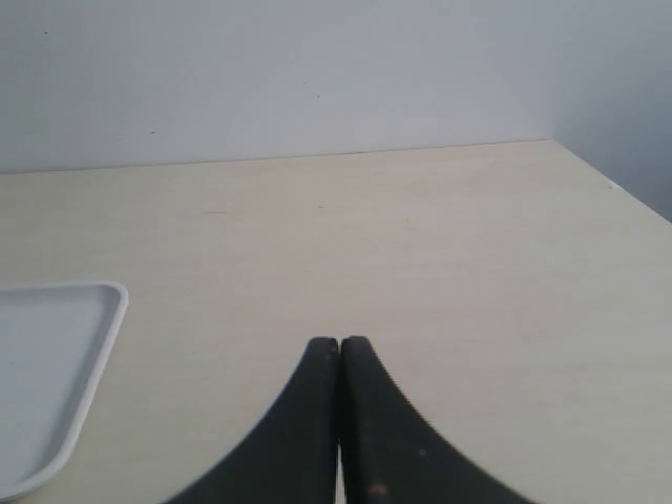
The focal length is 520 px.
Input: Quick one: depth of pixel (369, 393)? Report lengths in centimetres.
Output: The depth is 9.0 centimetres.
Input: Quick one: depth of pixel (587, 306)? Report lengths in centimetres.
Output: The depth is 40.6 centimetres.
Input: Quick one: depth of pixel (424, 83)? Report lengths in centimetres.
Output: The depth is 62.0 centimetres.
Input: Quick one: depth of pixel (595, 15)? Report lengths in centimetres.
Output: The depth is 60.0 centimetres.
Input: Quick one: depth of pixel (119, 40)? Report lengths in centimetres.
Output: The depth is 55.3 centimetres.
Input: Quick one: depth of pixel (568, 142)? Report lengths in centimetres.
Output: The depth is 69.0 centimetres.
